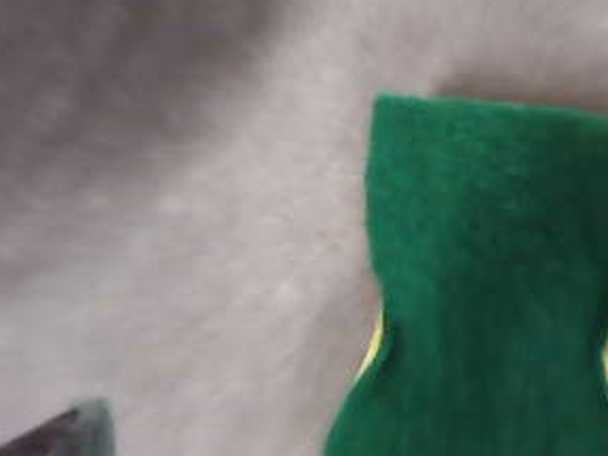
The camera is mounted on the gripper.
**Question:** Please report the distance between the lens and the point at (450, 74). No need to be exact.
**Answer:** About 0.24 m.

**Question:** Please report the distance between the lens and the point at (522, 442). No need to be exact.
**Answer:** About 0.19 m.

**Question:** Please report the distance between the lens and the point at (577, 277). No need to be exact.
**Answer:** About 0.19 m.

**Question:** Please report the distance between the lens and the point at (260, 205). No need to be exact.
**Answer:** About 0.25 m.

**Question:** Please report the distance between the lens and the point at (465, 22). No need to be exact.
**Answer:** About 0.24 m.

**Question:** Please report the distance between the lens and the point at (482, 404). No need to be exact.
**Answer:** About 0.19 m.

